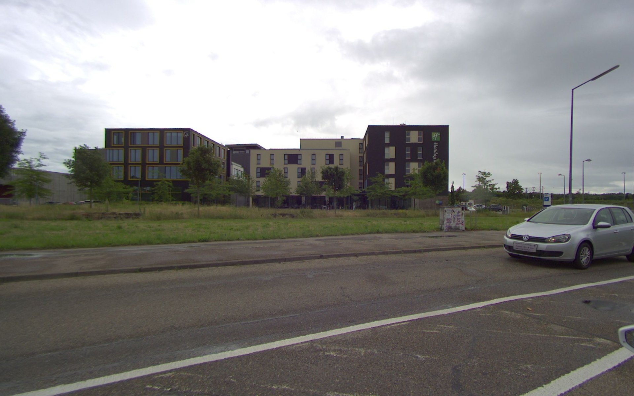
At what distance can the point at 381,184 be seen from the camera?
58.9 meters

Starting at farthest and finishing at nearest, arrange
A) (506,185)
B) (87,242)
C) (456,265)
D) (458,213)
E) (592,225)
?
(506,185) → (458,213) → (87,242) → (592,225) → (456,265)

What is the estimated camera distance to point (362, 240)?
10219mm

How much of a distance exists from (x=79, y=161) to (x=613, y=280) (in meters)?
39.0

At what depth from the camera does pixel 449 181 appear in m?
69.6

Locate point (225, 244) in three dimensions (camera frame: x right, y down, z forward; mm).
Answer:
(-2654, 1192, 9158)

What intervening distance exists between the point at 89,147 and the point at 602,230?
131 feet

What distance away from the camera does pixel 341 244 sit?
29.9 ft

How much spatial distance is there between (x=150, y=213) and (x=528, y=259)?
22.0m

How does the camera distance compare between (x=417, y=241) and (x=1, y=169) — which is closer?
(x=417, y=241)

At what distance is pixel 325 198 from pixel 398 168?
1694cm

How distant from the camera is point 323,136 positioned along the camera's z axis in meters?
77.8

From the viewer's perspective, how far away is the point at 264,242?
945 cm

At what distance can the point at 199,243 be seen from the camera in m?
9.11

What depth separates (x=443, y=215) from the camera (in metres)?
15.4

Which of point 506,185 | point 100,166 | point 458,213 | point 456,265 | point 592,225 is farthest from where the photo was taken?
point 506,185

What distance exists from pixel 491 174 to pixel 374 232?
3567 cm

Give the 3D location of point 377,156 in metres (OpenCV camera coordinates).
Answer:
(11.59, -8.38, 64.34)

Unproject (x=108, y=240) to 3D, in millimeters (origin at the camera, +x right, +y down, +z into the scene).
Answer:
(-6118, 1119, 9434)

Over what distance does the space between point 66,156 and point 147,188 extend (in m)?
37.5

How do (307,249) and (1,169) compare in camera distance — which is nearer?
(307,249)

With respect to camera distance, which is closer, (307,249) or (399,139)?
(307,249)

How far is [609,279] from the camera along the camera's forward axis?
6.12 metres
